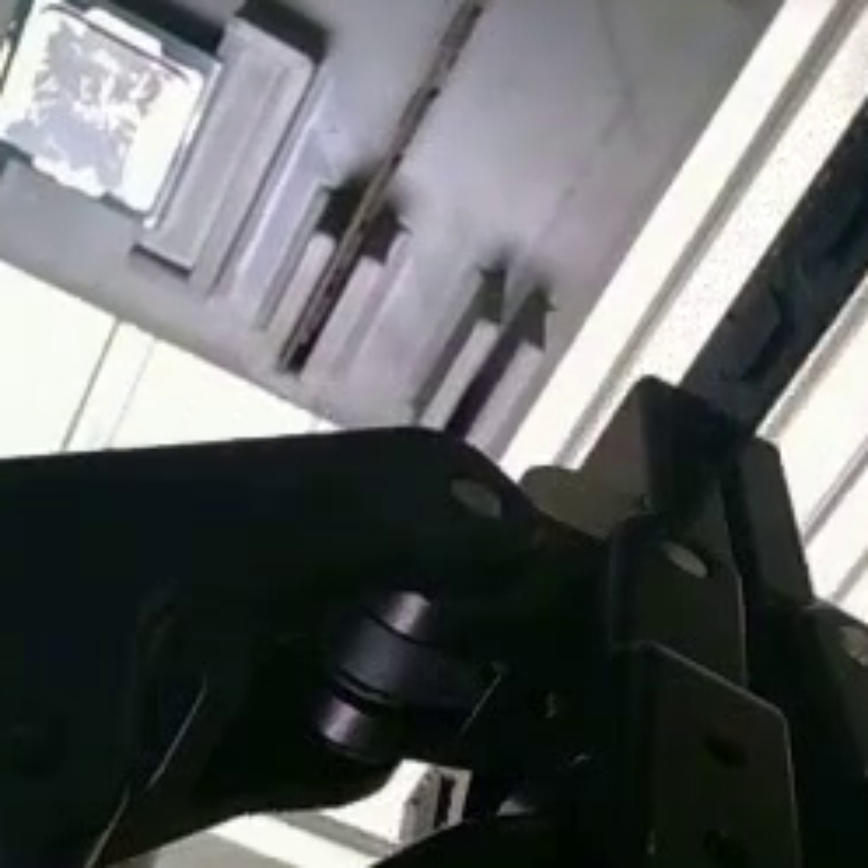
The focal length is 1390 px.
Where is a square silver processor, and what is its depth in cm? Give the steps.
Location: (99, 99)
Edges: (52, 181), (134, 18)
Size in the image = √((134 − 52)² + (181 − 18)²) = 182 px
Actual size ≈ 3.5 cm
Depth = focal length × actual size / size in the image = 1390 × 3.5 / 182 = 26.7 cm
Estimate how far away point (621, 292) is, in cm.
30.2
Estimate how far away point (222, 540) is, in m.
0.093
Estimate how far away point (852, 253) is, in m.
0.142
